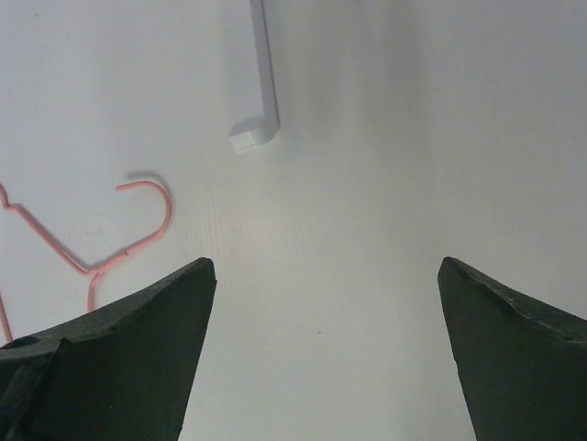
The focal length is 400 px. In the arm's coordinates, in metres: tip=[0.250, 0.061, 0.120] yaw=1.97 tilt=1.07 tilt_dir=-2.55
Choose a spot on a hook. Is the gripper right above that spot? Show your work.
Hook: at (96, 271)
Where the gripper would land: (390, 271)
Error right in the picture ≈ -0.261 m
Error up in the picture ≈ 0.002 m
Picture right, in the arm's axes = (cos(yaw), sin(yaw)) = (cos(1.97), sin(1.97)) = (-0.389, 0.921)
Picture up, in the arm's axes = (-sin(yaw), cos(yaw)) = (-0.921, -0.389)
Move = error right * picture right + error up * picture up = -0.261 * (-0.389, 0.921) + 0.002 * (-0.921, -0.389) = (0.100, -0.241) m
Goal = tip + move = (0.250, 0.061) + (0.100, -0.241) = (0.350, -0.180) m
Distance to move = sqrt(0.100^2 + (-0.241)^2) = 0.261 m
Lined up (within 0.02 m)? 0.261 >= 0.02, so no
